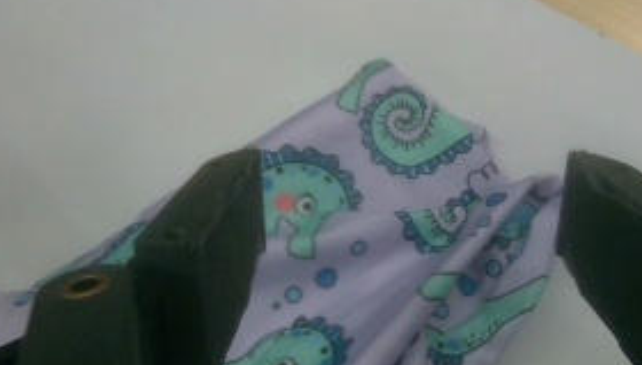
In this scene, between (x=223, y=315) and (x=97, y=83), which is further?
(x=97, y=83)

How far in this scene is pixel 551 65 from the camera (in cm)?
25.1

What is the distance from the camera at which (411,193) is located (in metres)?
0.211

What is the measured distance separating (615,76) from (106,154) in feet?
0.862

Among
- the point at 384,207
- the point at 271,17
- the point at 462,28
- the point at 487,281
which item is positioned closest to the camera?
the point at 487,281

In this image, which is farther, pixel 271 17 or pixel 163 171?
pixel 271 17

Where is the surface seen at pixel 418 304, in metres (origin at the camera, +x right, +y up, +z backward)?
(0.031, -0.038, -0.157)

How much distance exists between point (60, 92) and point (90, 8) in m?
0.072

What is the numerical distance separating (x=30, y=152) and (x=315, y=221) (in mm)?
164

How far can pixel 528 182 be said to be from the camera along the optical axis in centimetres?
18.3

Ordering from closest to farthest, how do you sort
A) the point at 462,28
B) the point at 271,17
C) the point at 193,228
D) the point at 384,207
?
the point at 193,228, the point at 384,207, the point at 462,28, the point at 271,17

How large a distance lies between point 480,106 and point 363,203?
82mm

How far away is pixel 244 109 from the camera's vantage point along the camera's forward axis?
0.864ft

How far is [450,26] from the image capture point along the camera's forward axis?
0.915 feet

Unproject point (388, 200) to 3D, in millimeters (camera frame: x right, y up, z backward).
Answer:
(29, -8, -213)

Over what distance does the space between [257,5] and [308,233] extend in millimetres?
179

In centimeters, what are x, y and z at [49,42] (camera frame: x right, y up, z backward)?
(-16.4, 8.6, -31.2)

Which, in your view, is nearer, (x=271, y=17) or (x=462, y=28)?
(x=462, y=28)

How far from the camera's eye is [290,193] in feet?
0.701

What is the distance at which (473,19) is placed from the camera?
0.279m

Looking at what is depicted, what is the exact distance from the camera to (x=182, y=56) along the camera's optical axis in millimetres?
293

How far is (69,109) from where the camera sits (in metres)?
0.281

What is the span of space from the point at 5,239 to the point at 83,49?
4.89 inches
